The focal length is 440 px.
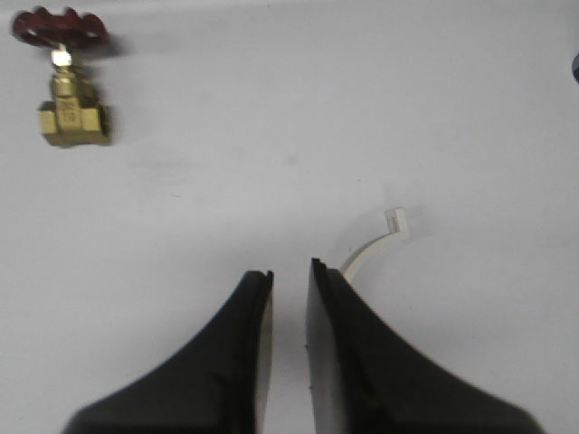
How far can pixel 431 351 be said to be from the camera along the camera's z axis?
0.288 metres

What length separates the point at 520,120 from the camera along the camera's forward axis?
312 millimetres

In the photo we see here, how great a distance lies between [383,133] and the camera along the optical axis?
0.309 metres

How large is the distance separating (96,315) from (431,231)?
22.2cm

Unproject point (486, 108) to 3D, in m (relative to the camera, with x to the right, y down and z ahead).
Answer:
(0.138, -0.062, 0.314)

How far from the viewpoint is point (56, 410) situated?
0.264 metres

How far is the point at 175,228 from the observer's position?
28.6 cm

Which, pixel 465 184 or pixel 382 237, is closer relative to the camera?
pixel 382 237

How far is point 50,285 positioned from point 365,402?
26.3 centimetres

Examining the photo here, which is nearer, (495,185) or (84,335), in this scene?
(84,335)

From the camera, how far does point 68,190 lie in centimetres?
28.4

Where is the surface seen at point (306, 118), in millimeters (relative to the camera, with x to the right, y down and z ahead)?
(11, -54, 306)

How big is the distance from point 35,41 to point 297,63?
0.164 m

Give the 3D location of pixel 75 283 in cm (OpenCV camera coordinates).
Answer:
(-13.2, 5.3, 27.6)

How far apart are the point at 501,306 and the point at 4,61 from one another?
14.30 inches

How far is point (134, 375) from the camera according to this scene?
0.271 metres

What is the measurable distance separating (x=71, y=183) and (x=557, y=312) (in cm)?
32.6

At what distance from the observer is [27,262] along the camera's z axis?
0.275 m

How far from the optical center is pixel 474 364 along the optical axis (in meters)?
0.289

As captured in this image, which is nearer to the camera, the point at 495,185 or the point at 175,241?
the point at 175,241

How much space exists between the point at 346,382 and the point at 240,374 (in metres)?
0.019
